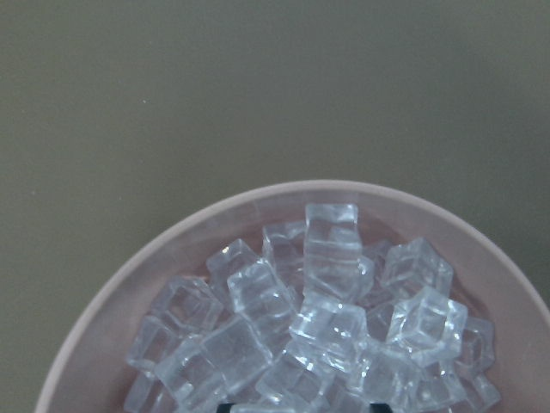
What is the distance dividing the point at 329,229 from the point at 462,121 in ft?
0.516

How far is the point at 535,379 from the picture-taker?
6.52 inches

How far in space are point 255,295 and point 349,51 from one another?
0.565 feet

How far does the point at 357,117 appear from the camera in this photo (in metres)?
0.252

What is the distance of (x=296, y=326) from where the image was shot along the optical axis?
16.3 cm

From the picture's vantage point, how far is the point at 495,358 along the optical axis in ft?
0.589

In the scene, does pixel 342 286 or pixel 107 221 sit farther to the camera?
pixel 107 221

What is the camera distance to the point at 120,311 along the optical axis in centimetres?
15.1

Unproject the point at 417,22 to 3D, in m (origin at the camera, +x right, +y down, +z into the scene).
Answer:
(0.094, -0.123, 0.264)

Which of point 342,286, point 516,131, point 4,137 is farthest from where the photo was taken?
point 516,131

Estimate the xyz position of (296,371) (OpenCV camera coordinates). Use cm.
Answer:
(0.9, 6.8, 16.6)

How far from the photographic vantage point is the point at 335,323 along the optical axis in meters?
0.161

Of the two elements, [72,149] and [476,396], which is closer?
[476,396]

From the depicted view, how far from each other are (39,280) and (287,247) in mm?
142

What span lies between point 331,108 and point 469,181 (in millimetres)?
102

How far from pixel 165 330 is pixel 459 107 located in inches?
8.87

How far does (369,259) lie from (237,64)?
0.147 metres

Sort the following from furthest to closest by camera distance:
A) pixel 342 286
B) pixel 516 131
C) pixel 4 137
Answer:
pixel 516 131 → pixel 4 137 → pixel 342 286

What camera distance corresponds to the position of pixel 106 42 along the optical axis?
0.769 feet

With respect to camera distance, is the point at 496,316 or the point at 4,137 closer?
the point at 496,316

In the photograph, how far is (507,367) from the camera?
176 mm

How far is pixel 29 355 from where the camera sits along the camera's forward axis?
214mm

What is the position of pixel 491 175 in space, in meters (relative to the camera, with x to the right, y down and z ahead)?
(0.141, -0.022, 0.262)
